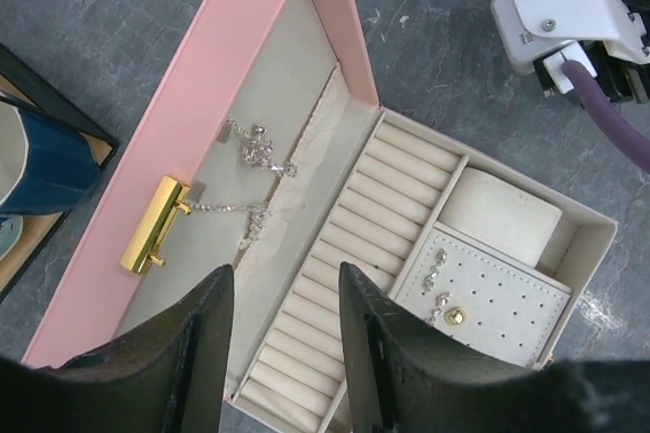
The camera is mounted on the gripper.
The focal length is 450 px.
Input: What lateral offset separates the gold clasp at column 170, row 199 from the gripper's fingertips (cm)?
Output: left by 3.5
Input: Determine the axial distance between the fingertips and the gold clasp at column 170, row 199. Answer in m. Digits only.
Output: 0.012
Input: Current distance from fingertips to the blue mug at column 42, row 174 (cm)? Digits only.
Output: 22.2
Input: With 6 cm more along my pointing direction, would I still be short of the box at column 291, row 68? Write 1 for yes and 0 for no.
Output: 1
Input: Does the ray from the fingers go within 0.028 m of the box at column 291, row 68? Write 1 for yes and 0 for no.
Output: 1
